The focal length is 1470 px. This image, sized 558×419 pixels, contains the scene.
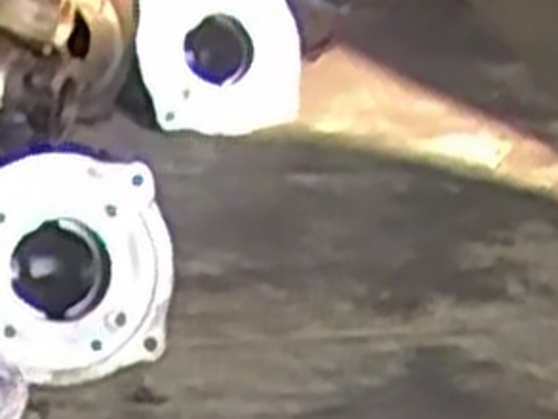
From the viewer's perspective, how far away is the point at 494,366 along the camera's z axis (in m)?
1.136

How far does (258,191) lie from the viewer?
139.8 centimetres

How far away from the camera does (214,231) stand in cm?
131.4

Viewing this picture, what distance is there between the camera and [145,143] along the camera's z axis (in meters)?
1.433

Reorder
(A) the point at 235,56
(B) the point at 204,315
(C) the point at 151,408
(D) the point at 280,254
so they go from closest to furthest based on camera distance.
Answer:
(C) the point at 151,408 < (B) the point at 204,315 < (D) the point at 280,254 < (A) the point at 235,56

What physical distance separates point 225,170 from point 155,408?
1.318 feet

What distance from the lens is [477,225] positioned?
1.341m

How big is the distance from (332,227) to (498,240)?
6.02 inches

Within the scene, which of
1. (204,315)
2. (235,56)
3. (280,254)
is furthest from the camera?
(235,56)

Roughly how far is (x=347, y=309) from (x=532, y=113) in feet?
1.732

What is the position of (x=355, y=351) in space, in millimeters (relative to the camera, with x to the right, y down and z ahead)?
(59, 111, 1148)

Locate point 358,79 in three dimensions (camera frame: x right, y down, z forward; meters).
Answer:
(0.088, -0.143, 1.622)

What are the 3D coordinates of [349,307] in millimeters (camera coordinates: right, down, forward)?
(59, 82, 1232)

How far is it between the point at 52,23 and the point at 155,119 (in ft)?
0.444

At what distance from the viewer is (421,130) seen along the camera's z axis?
150.4cm

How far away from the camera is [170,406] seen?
1.053 metres

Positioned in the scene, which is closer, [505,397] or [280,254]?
[505,397]

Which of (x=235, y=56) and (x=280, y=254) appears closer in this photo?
(x=280, y=254)

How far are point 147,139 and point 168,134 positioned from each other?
2.2 cm

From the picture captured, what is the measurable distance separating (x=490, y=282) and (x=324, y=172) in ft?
0.715

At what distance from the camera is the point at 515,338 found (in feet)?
3.842

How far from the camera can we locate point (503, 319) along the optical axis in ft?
3.958

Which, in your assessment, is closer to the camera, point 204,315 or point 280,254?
point 204,315
